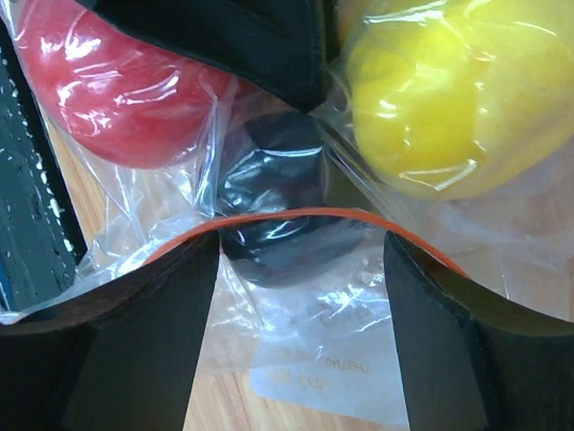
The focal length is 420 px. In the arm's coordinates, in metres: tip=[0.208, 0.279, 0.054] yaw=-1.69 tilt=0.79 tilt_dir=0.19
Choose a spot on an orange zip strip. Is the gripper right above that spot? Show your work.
Orange zip strip: at (358, 215)
Spot straight below the gripper: (300, 241)
Error right in the picture ≈ 0.022 m
Error up in the picture ≈ 0.012 m
Picture right, in the arm's axes = (cos(yaw), sin(yaw)) = (cos(-1.69), sin(-1.69)) = (-0.119, -0.993)
Picture up, in the arm's axes = (-sin(yaw), cos(yaw)) = (0.993, -0.119)
Move = error right * picture right + error up * picture up = 0.022 * (-0.119, -0.993) + 0.012 * (0.993, -0.119) = (0.009, -0.023) m
Target = tip + move = (0.208, 0.279) + (0.009, -0.023) = (0.217, 0.256) m
Length of the move = sqrt(0.009^2 + (-0.023)^2) = 0.025 m
Lined up (within 0.02 m)? 0.025 >= 0.02, so no
